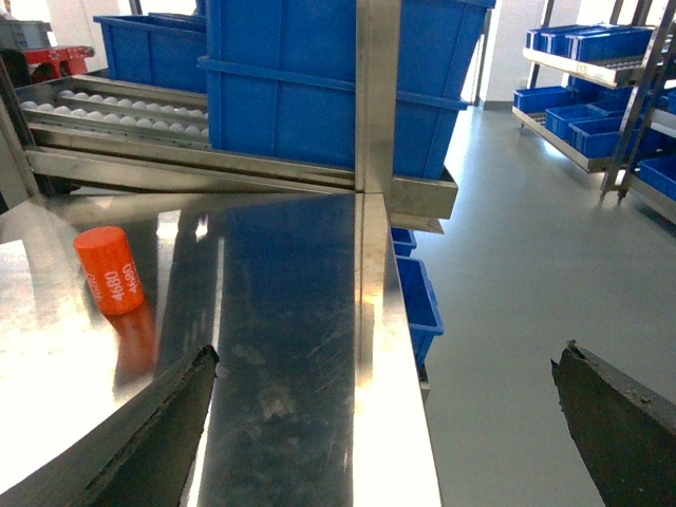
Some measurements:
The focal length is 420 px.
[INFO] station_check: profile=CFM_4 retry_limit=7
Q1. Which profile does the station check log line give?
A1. The profile is CFM_4.

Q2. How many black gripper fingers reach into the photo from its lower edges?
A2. Two black gripper fingers are visible.

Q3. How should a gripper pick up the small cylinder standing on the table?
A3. Close the fingers gently around its sides, keep it upright and lift it straight up.

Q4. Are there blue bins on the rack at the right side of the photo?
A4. Yes, the rack on the right holds blue bins.

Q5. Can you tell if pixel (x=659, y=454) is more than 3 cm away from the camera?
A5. yes

